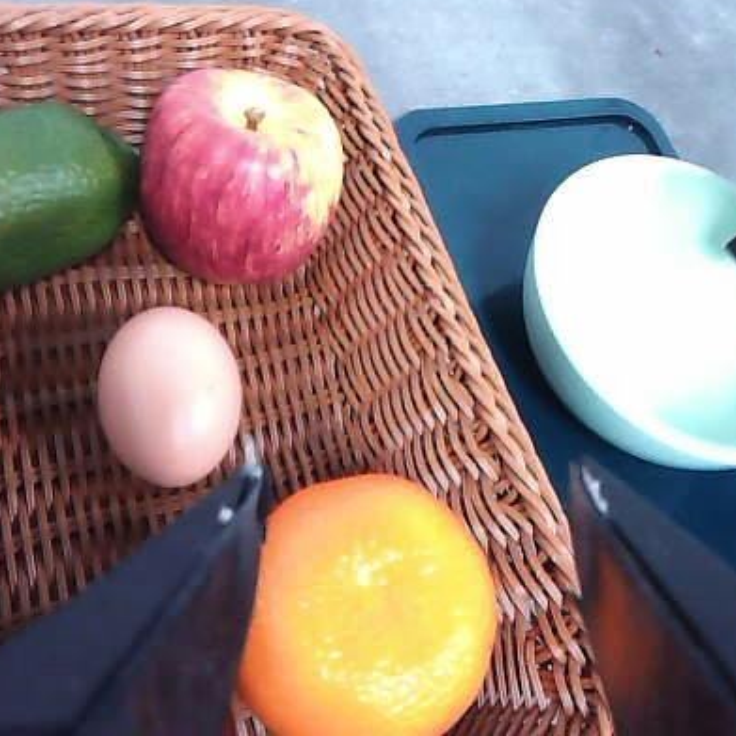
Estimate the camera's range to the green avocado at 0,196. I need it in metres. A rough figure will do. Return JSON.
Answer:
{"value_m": 0.27}
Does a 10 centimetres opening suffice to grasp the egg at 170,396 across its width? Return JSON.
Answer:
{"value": true}
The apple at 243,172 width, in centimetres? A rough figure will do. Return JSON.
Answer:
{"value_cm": 7}
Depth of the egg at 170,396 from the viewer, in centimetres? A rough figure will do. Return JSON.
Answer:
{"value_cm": 26}
